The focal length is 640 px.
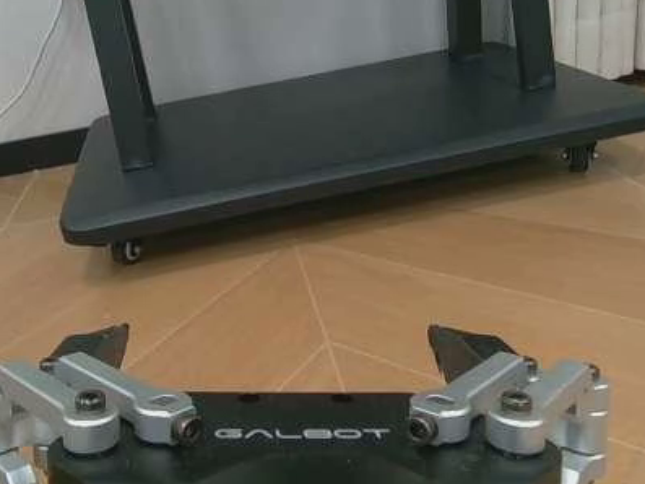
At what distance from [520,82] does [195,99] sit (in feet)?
1.624

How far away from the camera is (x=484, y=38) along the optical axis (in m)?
1.099

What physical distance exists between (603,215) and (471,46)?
41.3 cm

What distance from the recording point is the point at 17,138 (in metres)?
1.047

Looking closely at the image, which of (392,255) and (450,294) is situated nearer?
(450,294)

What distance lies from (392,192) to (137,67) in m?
0.423

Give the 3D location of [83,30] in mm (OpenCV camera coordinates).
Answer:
(-392, -349, 985)

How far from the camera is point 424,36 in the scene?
1.107 m

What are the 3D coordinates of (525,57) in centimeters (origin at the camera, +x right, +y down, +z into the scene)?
(25.6, -23.6, 82.3)

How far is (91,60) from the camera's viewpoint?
1.012 m

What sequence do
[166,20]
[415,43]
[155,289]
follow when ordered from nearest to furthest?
[155,289] < [166,20] < [415,43]

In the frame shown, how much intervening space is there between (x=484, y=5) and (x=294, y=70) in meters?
0.334

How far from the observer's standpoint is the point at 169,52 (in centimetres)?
102.8

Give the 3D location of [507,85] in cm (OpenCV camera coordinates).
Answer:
(24.7, -21.2, 87.2)

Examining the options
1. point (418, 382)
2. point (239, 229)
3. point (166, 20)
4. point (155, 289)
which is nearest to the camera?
point (418, 382)

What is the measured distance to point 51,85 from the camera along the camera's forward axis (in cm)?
101.7

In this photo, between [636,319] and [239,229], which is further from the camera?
[239,229]

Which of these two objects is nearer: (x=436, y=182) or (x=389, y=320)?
(x=389, y=320)

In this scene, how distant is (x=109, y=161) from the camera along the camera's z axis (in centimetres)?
80.5

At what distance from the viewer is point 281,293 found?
65.0cm

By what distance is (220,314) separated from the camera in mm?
629

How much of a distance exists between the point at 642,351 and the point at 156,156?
565mm

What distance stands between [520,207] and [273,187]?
0.948ft
